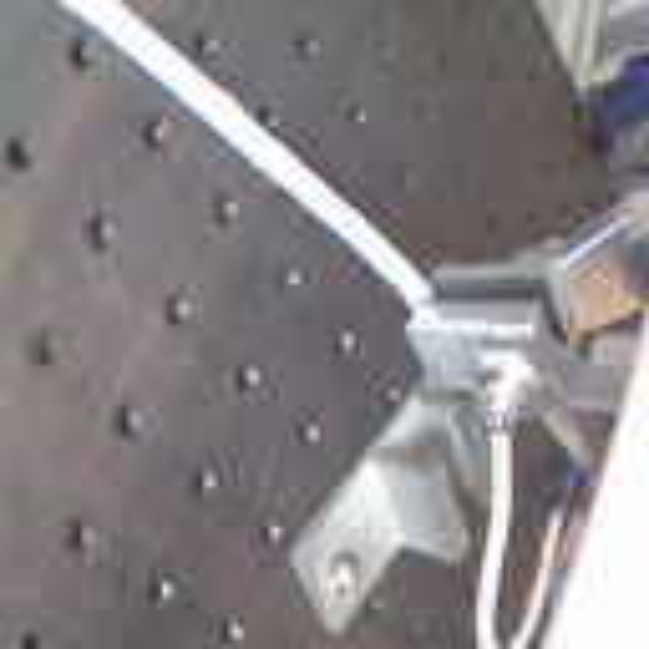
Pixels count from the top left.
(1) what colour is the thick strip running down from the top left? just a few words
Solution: bright white
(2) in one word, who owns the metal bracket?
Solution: unknown
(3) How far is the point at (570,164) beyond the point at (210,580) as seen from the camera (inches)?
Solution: 5 inches
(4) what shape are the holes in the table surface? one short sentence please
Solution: the holes are round.
